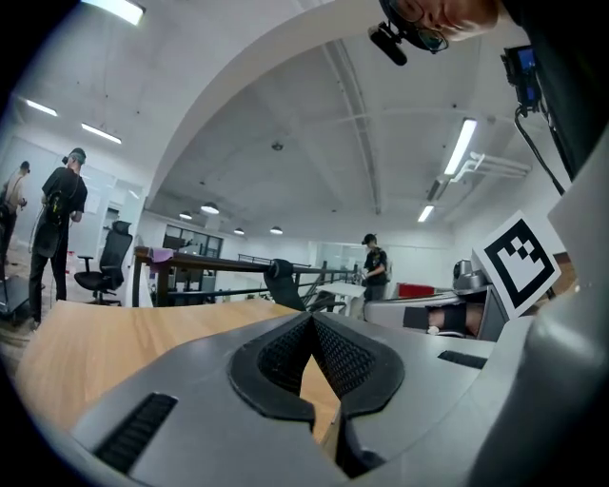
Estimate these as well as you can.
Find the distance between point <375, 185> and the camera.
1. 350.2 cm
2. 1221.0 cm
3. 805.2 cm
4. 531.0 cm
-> 1
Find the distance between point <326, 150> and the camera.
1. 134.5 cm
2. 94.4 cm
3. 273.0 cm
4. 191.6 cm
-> 3
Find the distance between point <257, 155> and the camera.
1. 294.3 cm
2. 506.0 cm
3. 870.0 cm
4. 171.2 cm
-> 1
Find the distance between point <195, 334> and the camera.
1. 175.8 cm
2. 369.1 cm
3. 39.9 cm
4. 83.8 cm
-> 3
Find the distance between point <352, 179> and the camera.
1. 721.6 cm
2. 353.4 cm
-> 2
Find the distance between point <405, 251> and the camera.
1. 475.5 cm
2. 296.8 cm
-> 1
